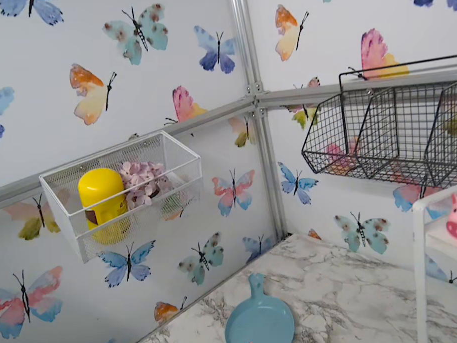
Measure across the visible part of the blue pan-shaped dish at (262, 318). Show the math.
Real size ≈ 13.2 cm
Opposite edges: (231, 314), (292, 314)
Size in pixels = 292 - 231 = 61 px
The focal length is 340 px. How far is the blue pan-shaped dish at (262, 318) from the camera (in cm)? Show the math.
Depth = focal length × real size / size in pixels = 340 × 13.2 / 61 = 73.6 cm
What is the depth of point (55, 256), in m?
0.70
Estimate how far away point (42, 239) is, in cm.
68.7
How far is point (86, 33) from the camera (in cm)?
68.9
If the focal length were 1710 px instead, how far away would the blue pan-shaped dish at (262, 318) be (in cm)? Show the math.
Depth = focal length × real size / size in pixels = 1710 × 13.2 / 61 = 370.0 cm
